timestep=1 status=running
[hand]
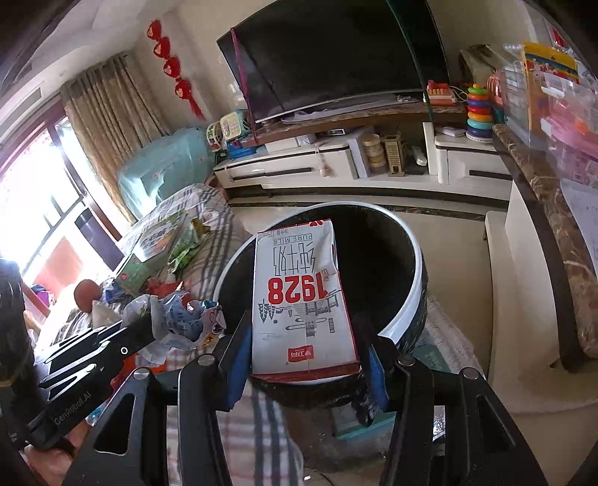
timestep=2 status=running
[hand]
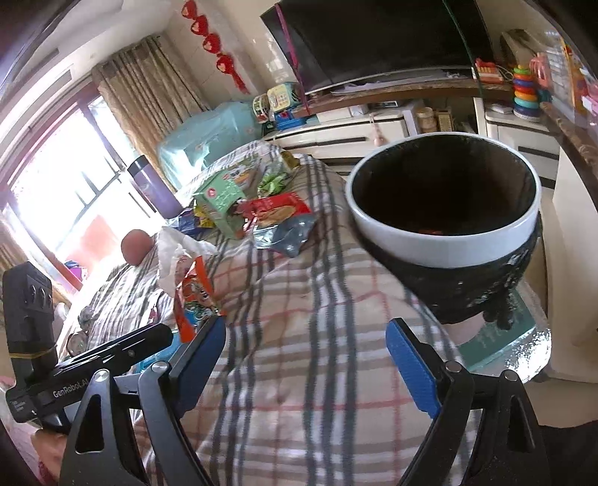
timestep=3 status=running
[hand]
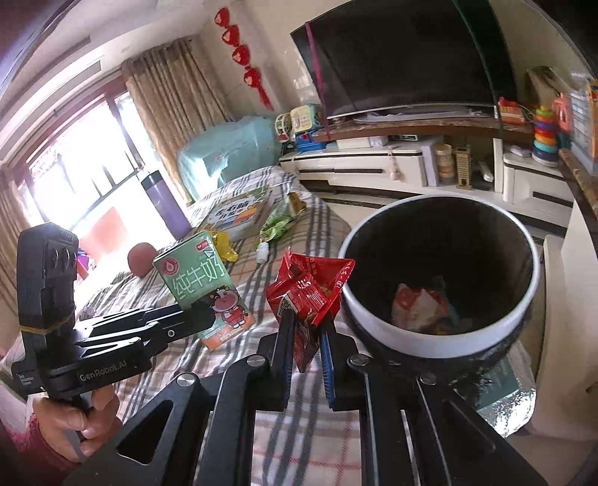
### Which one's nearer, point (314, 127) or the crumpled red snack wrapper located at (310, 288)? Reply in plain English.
The crumpled red snack wrapper located at (310, 288) is closest.

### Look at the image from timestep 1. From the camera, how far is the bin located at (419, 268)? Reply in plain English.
About 0.16m.

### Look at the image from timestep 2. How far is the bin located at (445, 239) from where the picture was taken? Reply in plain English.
Depth: 0.12m.

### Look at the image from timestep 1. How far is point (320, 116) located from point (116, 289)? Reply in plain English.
approx 1.12m

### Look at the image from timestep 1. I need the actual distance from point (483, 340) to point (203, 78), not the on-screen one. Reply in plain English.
I'd say 2.35m.

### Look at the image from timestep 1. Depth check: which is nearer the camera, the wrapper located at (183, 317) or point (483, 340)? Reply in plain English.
The wrapper located at (183, 317) is closer to the camera.

